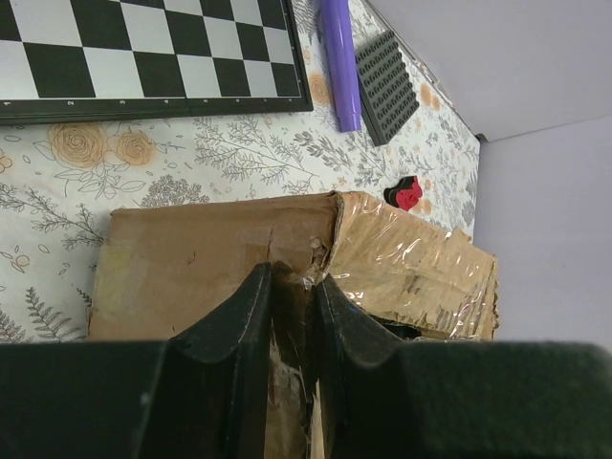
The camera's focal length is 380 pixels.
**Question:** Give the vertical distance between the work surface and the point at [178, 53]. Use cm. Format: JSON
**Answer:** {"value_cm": 2.2}

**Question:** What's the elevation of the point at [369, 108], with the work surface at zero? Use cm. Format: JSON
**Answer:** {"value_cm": 1.6}

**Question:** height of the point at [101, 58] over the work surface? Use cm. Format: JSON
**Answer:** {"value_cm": 2.1}

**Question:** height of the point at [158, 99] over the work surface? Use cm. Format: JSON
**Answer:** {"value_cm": 2.1}

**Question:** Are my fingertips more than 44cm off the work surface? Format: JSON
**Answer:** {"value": false}

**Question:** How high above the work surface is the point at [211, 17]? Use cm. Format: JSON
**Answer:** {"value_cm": 2.2}

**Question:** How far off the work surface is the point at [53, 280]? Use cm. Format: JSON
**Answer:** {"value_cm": 0.0}

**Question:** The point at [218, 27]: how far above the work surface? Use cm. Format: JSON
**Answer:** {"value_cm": 2.2}

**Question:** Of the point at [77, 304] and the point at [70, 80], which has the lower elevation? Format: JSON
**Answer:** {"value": "point at [77, 304]"}

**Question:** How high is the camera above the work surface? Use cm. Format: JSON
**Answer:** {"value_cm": 30.5}

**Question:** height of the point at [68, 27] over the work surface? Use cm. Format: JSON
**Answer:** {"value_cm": 2.2}

